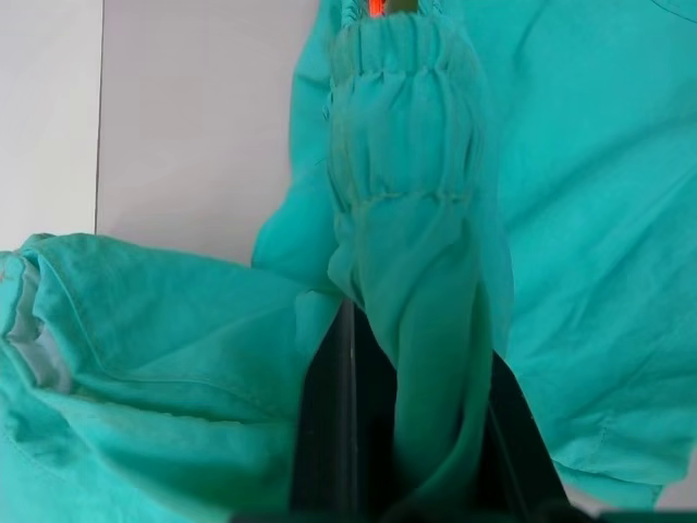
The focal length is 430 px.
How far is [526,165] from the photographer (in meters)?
0.19

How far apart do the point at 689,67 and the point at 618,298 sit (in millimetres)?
110

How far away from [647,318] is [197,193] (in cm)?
22.2

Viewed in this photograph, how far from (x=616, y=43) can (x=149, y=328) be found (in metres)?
0.24

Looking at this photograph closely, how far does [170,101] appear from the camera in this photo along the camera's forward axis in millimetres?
256

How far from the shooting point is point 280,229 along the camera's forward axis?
186 millimetres

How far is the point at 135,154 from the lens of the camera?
0.817ft

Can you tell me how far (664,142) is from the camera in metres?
0.18

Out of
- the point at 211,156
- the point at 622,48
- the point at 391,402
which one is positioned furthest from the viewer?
the point at 211,156

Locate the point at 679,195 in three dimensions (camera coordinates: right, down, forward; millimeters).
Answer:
(141, -28, 180)

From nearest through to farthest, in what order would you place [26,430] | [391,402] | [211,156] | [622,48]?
[391,402]
[26,430]
[622,48]
[211,156]

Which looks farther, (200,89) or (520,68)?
(200,89)

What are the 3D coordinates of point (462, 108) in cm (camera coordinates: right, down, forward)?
(1.9, -2.5, 7.0)

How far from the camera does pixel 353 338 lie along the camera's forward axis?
6.7cm

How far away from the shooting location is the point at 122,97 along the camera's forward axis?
0.863ft

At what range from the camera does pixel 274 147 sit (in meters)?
0.23

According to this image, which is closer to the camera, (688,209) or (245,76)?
(688,209)

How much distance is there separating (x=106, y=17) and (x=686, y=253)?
0.36 metres

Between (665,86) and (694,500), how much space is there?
171mm

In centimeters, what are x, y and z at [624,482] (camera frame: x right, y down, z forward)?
(10.7, 8.5, 16.3)

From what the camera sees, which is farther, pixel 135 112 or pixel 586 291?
pixel 135 112

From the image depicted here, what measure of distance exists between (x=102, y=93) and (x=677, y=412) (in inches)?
13.44

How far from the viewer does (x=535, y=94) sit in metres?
0.19
